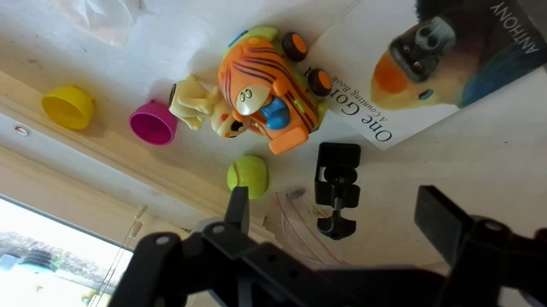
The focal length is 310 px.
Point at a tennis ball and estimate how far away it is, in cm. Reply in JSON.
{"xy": [250, 177], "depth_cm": 41.9}
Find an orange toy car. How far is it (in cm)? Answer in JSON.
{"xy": [264, 81], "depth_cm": 28.2}
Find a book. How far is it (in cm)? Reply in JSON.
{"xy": [427, 76], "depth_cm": 30.3}
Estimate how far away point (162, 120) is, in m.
0.39
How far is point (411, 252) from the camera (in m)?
0.60
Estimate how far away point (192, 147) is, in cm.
46.8
